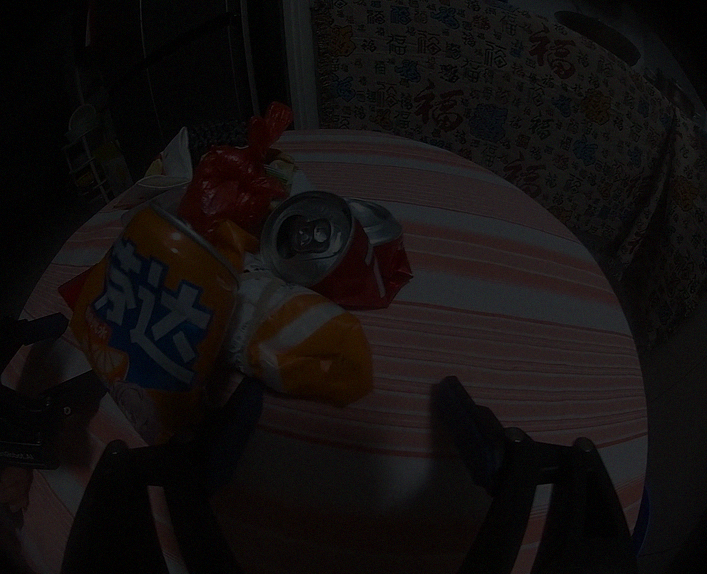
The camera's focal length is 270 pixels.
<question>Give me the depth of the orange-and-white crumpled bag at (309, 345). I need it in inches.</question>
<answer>Around 3.8 inches</answer>
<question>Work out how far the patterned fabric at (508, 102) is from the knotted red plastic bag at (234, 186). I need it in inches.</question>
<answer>Around 24.4 inches</answer>
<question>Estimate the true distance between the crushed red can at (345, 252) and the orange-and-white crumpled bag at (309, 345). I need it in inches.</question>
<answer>Around 1.9 inches</answer>
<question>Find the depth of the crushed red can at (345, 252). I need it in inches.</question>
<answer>Around 4.9 inches</answer>
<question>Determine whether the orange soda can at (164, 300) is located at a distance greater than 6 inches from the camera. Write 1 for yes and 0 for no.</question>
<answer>0</answer>
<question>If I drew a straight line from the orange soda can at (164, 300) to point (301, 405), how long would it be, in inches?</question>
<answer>Around 2.9 inches</answer>
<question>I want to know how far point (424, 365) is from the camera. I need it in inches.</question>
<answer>Around 4.9 inches</answer>
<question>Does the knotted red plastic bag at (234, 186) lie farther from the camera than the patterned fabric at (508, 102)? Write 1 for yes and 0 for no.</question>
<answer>0</answer>
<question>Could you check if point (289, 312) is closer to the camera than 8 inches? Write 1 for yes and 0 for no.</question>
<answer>1</answer>
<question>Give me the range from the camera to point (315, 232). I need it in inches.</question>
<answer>Around 5.1 inches</answer>
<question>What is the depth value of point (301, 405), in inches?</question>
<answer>Around 4.4 inches</answer>
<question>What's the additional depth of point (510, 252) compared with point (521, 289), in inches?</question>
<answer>Around 0.9 inches</answer>
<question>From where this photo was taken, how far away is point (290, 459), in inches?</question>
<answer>Around 3.9 inches</answer>
